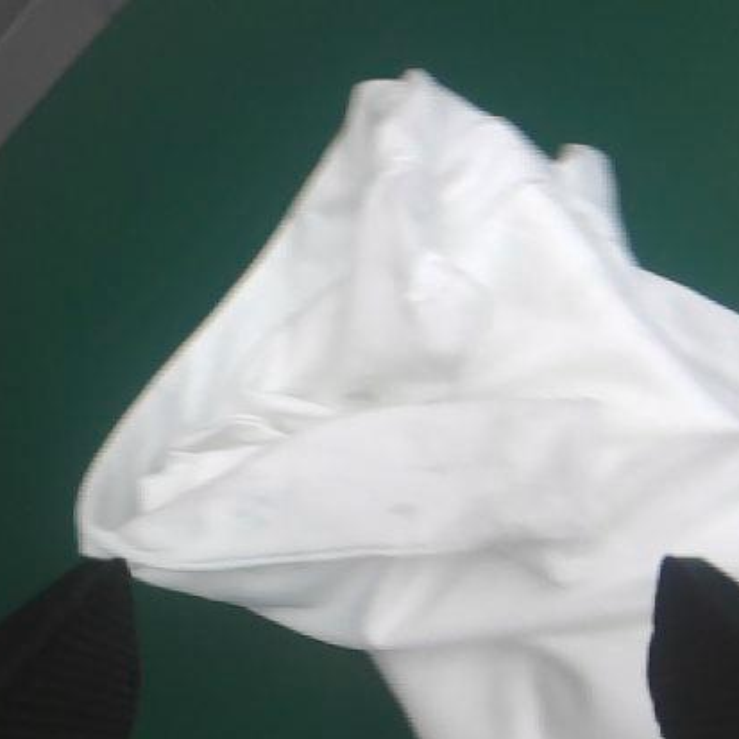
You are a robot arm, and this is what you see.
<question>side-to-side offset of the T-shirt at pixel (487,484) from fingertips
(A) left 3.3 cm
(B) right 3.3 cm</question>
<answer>B</answer>
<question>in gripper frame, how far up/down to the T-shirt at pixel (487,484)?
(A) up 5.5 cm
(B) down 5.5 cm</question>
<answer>B</answer>
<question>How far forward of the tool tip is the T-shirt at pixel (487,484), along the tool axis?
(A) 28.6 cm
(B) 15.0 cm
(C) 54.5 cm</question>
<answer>B</answer>
